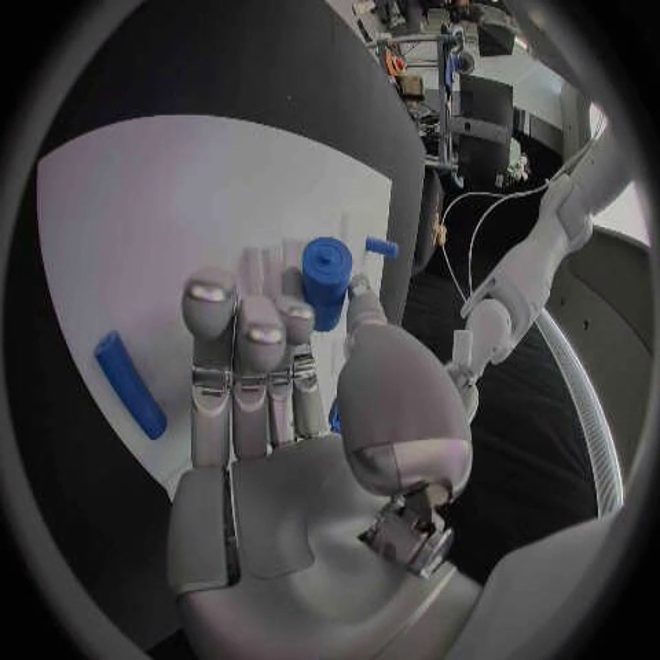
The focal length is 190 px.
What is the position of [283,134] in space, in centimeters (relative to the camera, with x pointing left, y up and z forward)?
(3.1, 11.2, 10.3)

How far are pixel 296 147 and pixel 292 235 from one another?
2.25 inches

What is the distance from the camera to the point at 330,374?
0.862ft

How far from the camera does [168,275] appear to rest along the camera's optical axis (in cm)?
7.5

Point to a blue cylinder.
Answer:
(326, 275)

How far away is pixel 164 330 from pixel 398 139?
40.6cm

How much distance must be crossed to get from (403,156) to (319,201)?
0.298 metres

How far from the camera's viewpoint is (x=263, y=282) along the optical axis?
128 mm

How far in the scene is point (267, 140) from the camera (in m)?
0.096

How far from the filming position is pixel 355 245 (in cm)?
21.9

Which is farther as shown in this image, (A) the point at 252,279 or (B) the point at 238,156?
(A) the point at 252,279

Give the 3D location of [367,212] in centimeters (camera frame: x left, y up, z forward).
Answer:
(-5.6, 12.6, 22.8)

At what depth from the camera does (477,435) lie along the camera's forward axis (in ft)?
2.493

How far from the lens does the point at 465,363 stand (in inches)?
9.51

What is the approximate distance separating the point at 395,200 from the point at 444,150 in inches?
37.29

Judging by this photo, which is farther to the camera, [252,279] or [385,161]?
[385,161]

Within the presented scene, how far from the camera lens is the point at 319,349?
0.711ft

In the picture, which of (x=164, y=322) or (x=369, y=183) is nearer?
(x=164, y=322)
